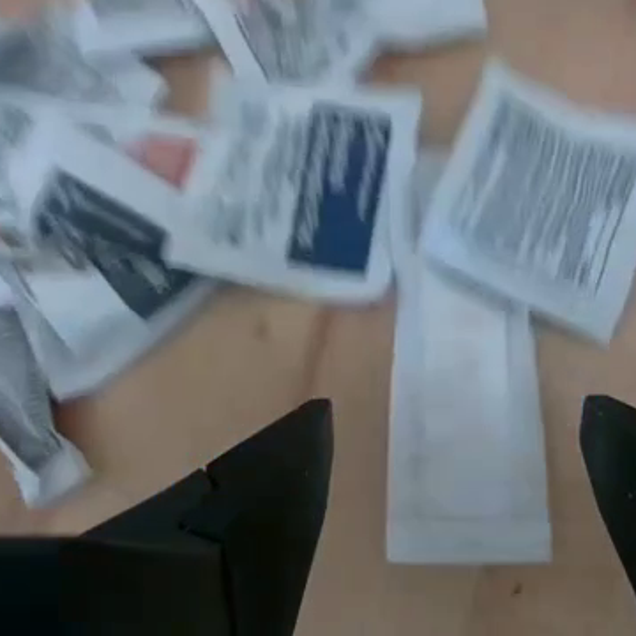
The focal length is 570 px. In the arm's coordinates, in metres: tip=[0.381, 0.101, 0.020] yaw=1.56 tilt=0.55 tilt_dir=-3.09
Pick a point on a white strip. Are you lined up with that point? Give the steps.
White strip: at (463, 430)
Going straight down, the gripper lands at: (451, 417)
Offset right in the image ≈ 0.003 m
Offset up in the image ≈ -0.003 m
Image right, in the arm's axes = (cos(yaw), sin(yaw)) = (cos(1.56), sin(1.56)) = (0.011, 1.000)
Image up, in the arm's axes = (-sin(yaw), cos(yaw)) = (-1.000, 0.011)
Move = offset right * image right + offset up * image up = 0.003 * (0.011, 1.000) + (-0.003) * (-1.000, 0.011) = (0.003, 0.003) m
New position = tip + move = (0.381, 0.101) + (0.003, 0.003) = (0.384, 0.104) m
Distance to move = sqrt(0.003^2 + 0.003^2) = 0.004 m
Lined up (within 0.02 m)? 0.004 < 0.02, so yes
